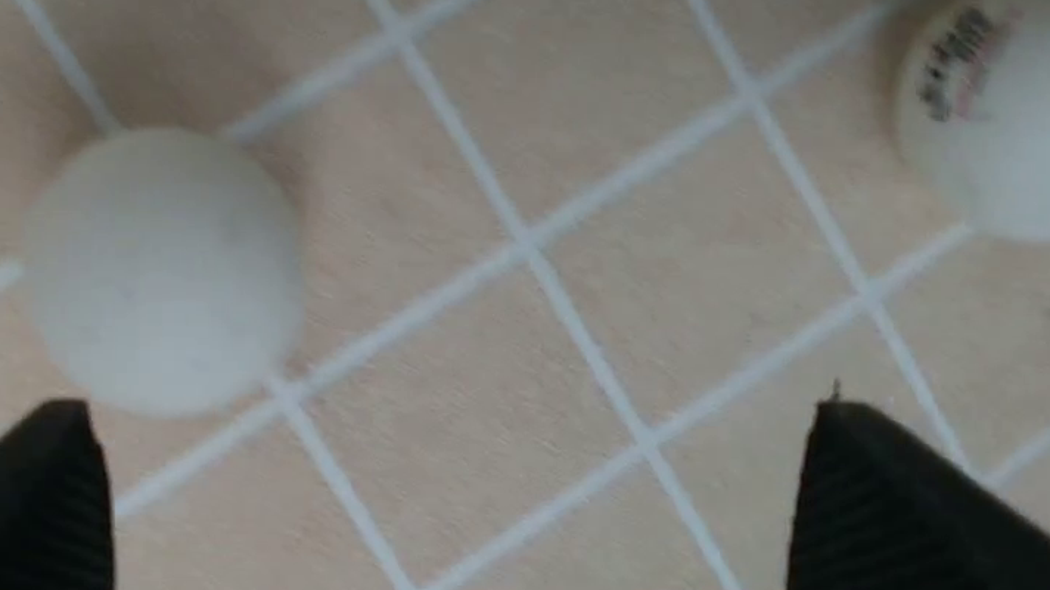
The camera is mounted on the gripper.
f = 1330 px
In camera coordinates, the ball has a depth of 6.8 in.
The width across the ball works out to 1.5 in.
